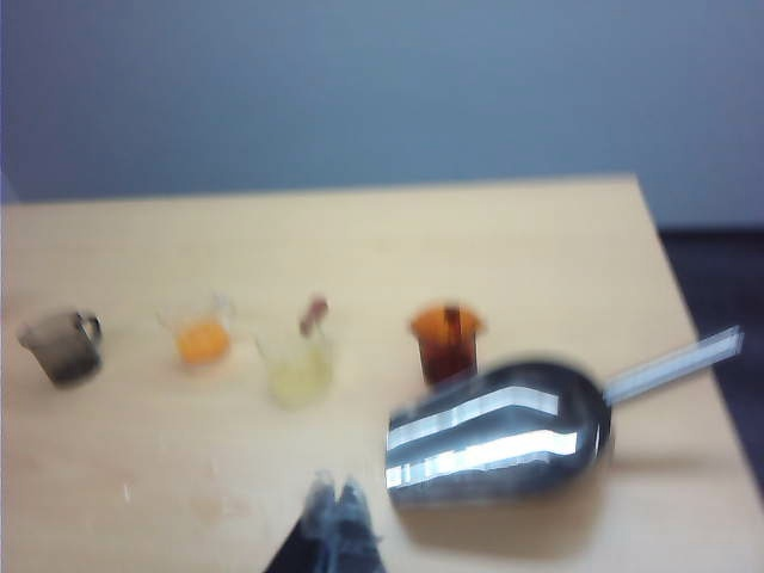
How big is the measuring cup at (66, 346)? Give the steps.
Physical span ~ 7.8 cm
Edges: (38, 361), (101, 329)
Span in the image = sqrt((101 - 38)**2 + (361 - 329)**2) = 71 px
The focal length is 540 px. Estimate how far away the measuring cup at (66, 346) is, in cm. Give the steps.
Distance = focal length * physical span / span in the image = 540 * 7.8 / 71 = 59.3 cm
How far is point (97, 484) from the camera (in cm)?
45.9
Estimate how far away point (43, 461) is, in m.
0.489
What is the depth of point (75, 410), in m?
0.543
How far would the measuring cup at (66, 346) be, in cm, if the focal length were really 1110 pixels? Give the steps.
Distance = focal length * physical span / span in the image = 1110 * 7.8 / 71 = 121.9 cm
